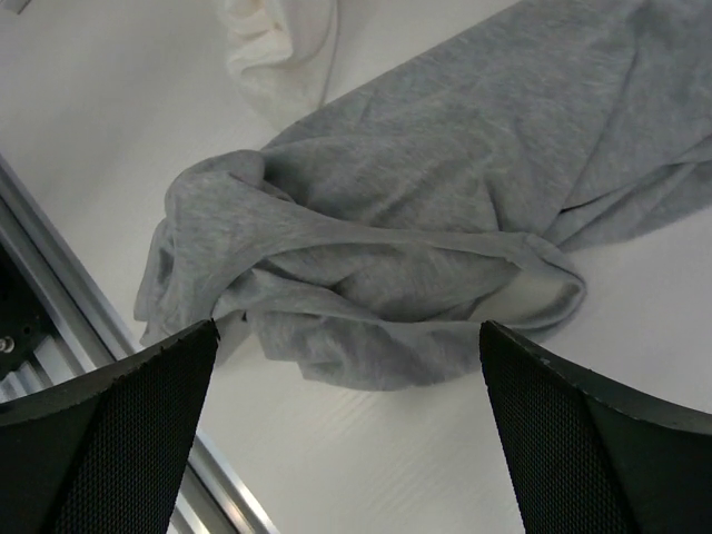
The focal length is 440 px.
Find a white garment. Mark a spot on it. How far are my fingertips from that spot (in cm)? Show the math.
Where the fingertips would meet: pixel (345, 330), depth ≈ 14.9 cm
White garment: pixel (280, 39), depth ≈ 28.9 cm
Ahead = object depth - fingertip depth = 28.9 - 14.9 = 14.0 cm
Right of the fingertips ≈ -4.6 cm
Down from the fingertips ≈ -17.5 cm
Straight-line distance = √(ahead² + right² + down²) = √(14.0² + (-4.6)² + (-17.5)²) = 22.9 cm
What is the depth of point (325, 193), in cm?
29.0
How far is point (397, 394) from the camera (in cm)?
27.5
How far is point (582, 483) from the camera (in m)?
0.09
